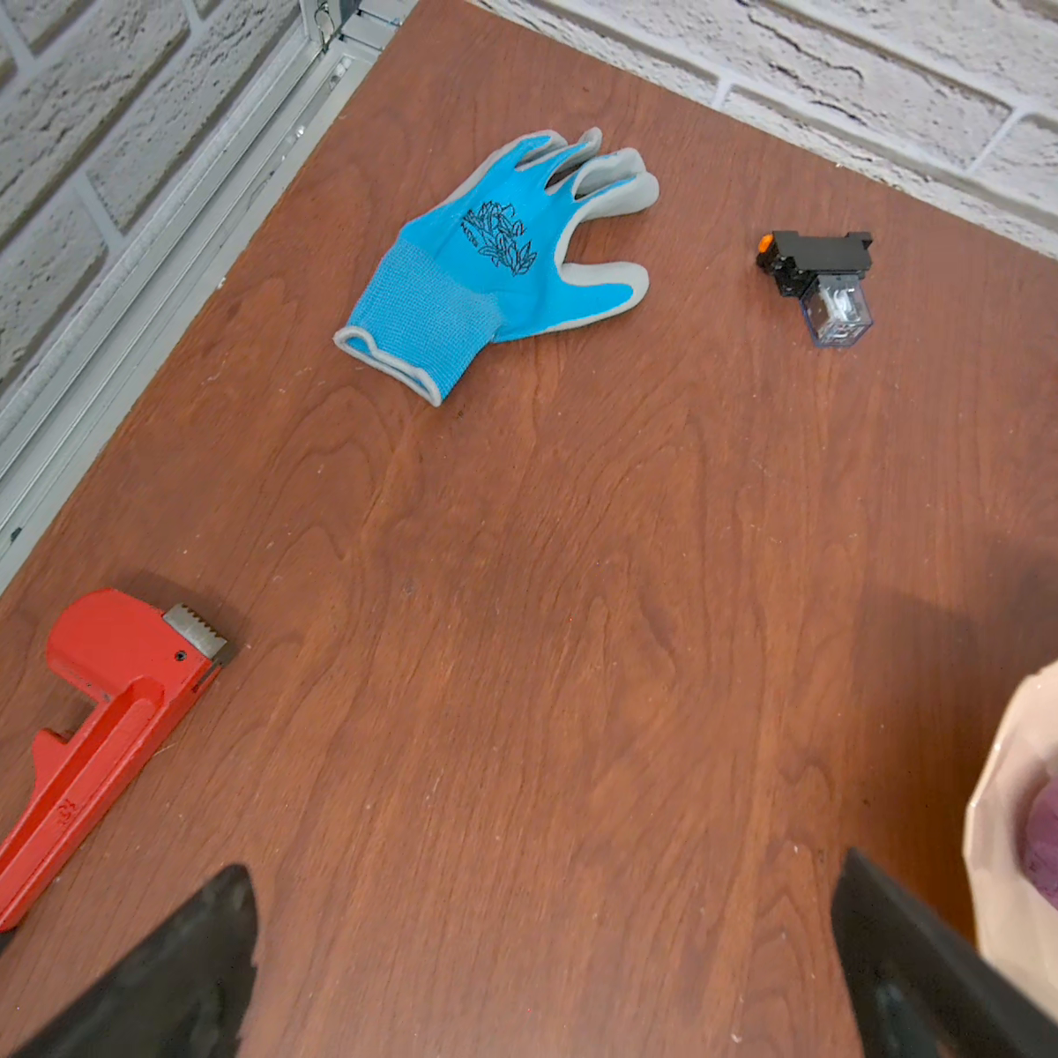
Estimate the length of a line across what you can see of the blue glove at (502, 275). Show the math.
Actual size: about 9.4 cm
Edge pixels: (458, 188), (532, 335)
Size in pixels = sqrt((532 - 458)^2 + (335 - 188)^2) = 165 px
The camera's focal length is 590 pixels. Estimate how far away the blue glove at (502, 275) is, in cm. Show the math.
Depth = focal length * actual size / size in pixels = 590 * 9.4 / 165 = 33.6 cm
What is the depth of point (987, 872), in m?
0.25
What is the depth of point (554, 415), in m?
0.33
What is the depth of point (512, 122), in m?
0.40
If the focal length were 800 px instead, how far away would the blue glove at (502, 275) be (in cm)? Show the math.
Depth = focal length * actual size / size in pixels = 800 * 9.4 / 165 = 45.6 cm
